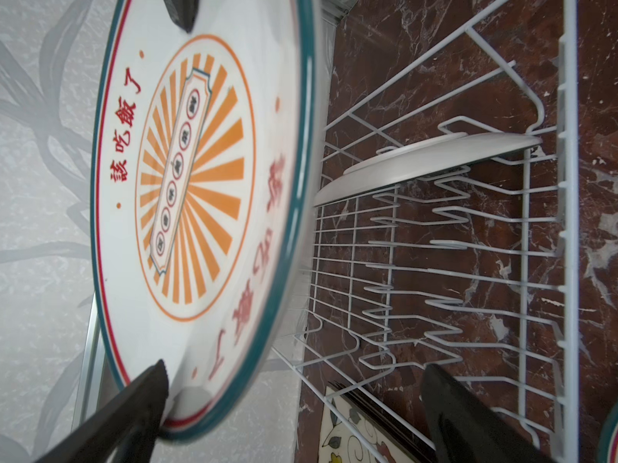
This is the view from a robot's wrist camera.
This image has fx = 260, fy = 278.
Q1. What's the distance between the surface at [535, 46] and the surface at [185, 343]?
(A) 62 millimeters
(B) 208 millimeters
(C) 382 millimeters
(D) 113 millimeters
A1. C

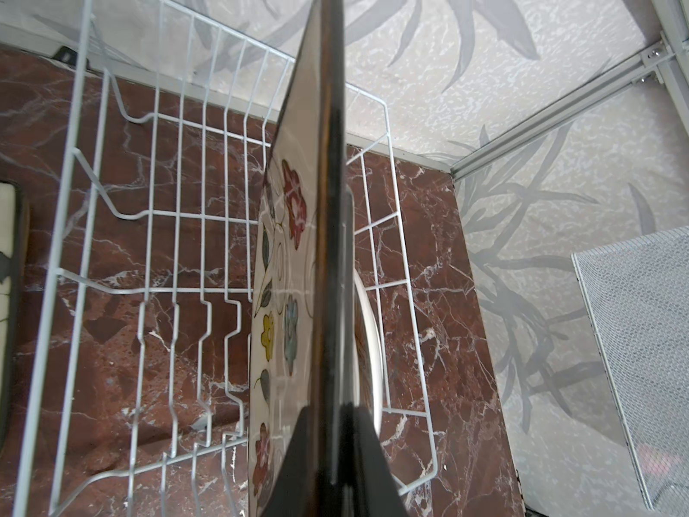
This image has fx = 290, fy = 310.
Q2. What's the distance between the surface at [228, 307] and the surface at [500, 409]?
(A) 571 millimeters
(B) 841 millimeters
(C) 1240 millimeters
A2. A

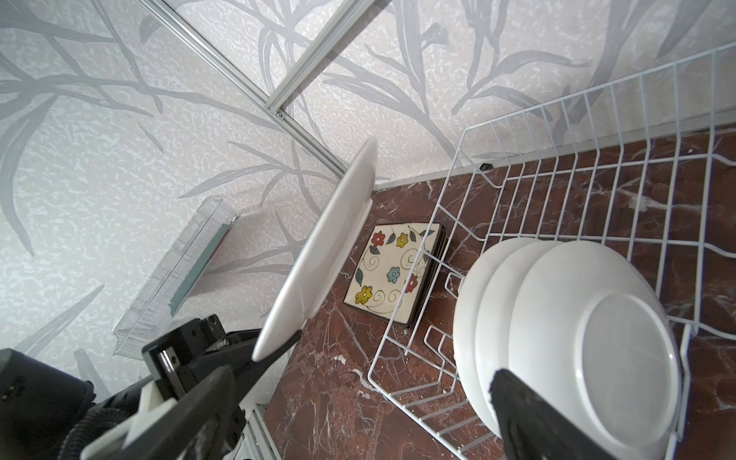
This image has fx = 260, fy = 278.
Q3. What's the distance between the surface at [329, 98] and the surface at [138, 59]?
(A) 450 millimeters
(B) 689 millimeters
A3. A

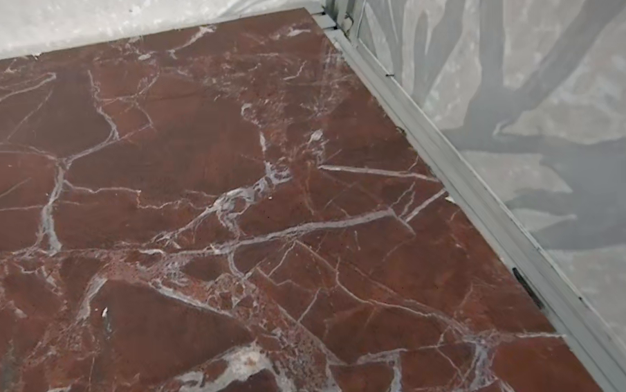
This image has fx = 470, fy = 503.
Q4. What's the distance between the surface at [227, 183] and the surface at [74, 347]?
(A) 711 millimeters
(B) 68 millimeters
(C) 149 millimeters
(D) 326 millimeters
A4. C

